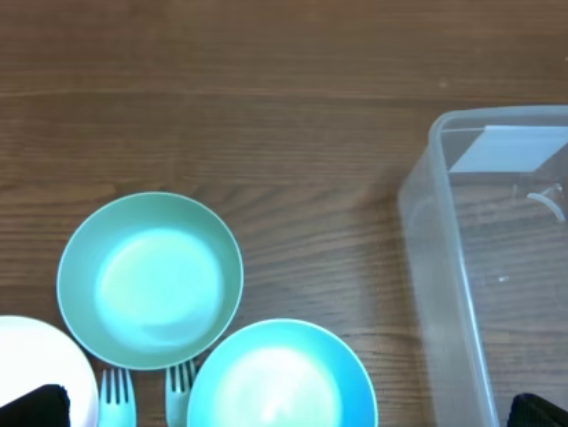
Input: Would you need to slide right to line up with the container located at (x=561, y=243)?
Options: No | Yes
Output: Yes
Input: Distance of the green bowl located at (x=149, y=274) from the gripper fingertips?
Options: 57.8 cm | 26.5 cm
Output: 26.5 cm
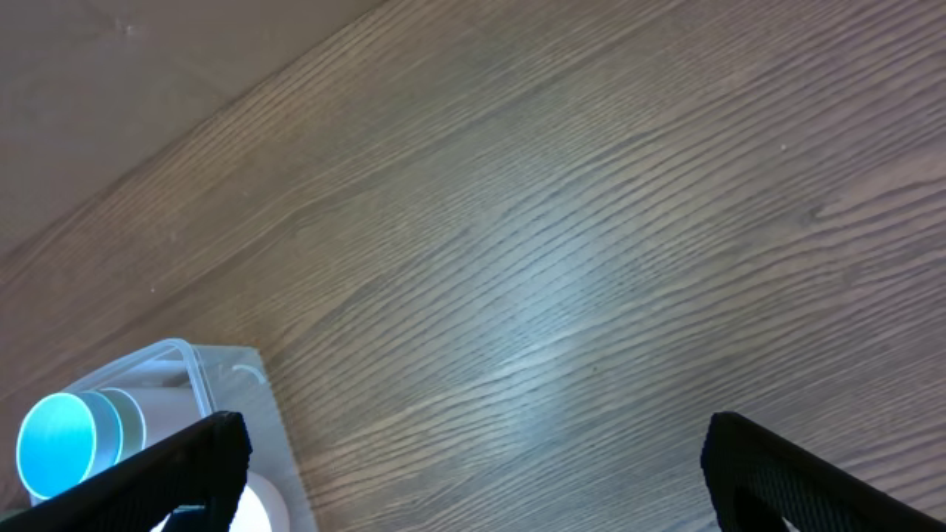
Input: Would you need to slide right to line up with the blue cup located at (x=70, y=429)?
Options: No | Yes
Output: No
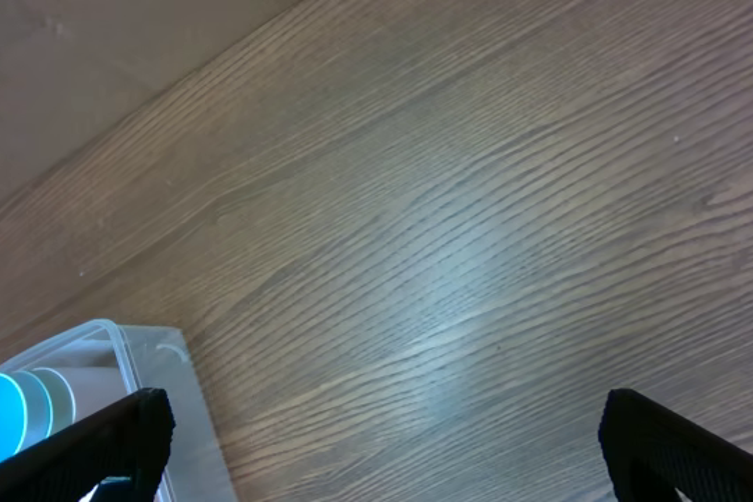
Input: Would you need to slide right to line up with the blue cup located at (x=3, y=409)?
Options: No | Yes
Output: No
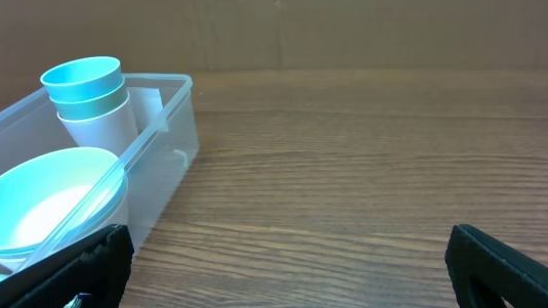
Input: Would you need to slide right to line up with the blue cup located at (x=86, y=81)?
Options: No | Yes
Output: No
